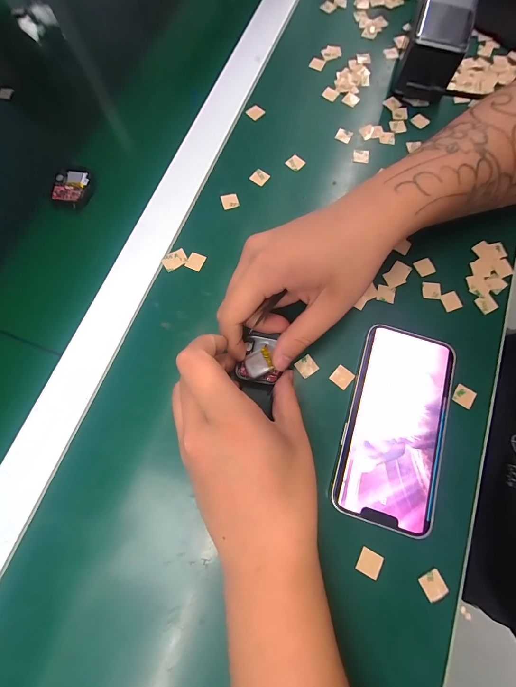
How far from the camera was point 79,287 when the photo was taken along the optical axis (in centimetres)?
111.0

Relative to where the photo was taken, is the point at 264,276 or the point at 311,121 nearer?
the point at 264,276

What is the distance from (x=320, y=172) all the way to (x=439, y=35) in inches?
8.55

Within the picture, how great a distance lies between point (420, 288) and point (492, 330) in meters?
0.068

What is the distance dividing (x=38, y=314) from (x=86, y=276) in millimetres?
209

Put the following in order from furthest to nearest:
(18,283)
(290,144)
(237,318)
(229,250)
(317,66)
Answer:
(18,283)
(317,66)
(290,144)
(229,250)
(237,318)

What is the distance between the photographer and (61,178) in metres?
0.296

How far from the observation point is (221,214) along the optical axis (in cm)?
28.7

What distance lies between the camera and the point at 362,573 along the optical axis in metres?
0.208

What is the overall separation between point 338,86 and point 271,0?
0.185 meters

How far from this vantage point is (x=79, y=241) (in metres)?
1.090

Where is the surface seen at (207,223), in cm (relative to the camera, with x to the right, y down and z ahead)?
(-4.7, -11.2, 28.4)

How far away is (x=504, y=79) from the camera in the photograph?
33.1 centimetres

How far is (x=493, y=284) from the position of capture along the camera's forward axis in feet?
0.879

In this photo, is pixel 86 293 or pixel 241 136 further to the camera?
pixel 86 293

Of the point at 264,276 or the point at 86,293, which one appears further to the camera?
the point at 86,293

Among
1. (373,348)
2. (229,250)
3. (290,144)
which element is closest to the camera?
(373,348)

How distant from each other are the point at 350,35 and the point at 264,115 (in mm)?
160

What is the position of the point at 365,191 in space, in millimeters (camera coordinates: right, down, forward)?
(74, -105, 209)

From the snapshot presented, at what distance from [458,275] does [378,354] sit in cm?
11.1

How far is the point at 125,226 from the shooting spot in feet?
4.096

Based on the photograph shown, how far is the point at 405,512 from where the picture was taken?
21.0 cm

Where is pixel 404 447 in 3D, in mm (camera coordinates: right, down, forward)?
(108, 77, 223)
